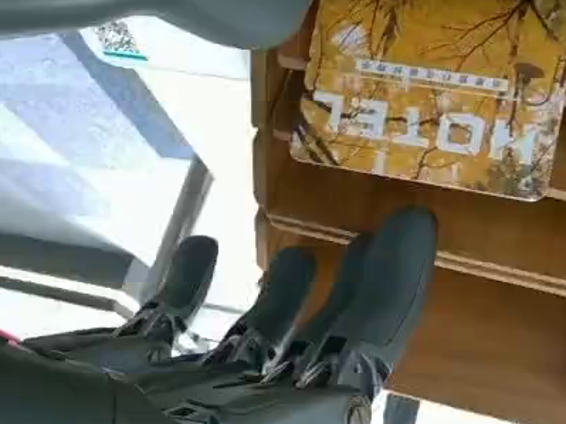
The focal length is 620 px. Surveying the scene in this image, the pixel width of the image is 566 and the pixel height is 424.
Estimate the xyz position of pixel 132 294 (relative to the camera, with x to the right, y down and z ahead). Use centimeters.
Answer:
(-81.1, 44.9, 334.0)

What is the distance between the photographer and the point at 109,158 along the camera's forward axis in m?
2.289

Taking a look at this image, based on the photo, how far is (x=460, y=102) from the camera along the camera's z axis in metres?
0.125

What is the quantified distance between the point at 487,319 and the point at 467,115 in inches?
3.95

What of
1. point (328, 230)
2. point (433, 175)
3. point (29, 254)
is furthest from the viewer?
point (29, 254)

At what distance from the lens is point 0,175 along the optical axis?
2.835 meters

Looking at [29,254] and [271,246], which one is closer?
[271,246]

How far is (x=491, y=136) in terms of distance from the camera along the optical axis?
12.3 centimetres

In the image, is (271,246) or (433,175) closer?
(433,175)

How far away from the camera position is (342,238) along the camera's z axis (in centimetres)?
16.8

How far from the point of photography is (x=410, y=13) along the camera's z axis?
0.130 meters

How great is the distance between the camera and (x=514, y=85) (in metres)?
0.123

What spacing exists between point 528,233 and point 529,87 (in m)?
0.053

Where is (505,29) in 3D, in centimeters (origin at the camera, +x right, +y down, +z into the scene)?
(4.5, -3.7, 12.4)

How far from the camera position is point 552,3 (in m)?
0.122

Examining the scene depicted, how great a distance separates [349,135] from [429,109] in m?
0.017

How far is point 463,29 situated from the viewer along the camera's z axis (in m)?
0.127

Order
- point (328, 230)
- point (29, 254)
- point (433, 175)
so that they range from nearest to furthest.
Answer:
point (433, 175)
point (328, 230)
point (29, 254)

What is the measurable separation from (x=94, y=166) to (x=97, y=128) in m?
0.351

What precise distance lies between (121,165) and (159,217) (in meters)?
0.425

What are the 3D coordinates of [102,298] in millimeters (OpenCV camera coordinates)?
(-990, 480, 3400)

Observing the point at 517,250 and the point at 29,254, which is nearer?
the point at 517,250

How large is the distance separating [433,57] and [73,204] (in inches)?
116.35
